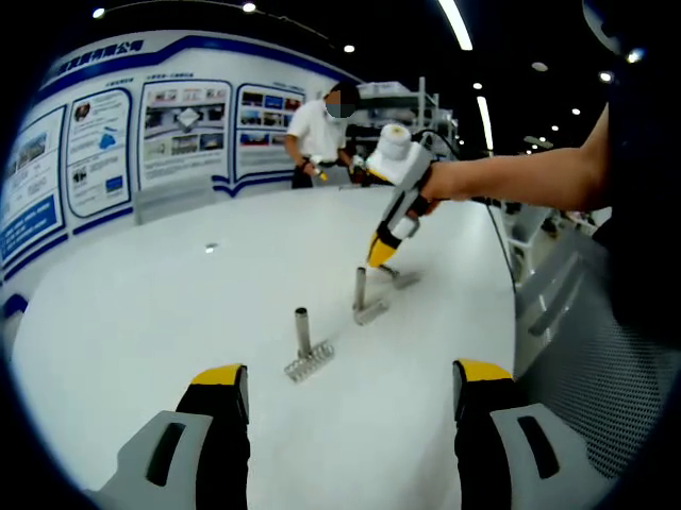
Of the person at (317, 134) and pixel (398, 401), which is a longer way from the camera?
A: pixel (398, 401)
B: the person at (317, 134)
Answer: B: the person at (317, 134)
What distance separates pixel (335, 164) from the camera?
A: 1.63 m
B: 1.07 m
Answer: A: 1.63 m
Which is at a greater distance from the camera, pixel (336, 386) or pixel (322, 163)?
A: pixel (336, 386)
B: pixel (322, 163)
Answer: B: pixel (322, 163)
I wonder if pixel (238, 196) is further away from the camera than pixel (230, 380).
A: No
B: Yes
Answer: B: Yes
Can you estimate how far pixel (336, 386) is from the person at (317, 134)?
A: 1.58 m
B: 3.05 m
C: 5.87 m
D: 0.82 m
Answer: A: 1.58 m
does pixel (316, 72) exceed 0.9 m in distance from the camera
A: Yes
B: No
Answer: A: Yes
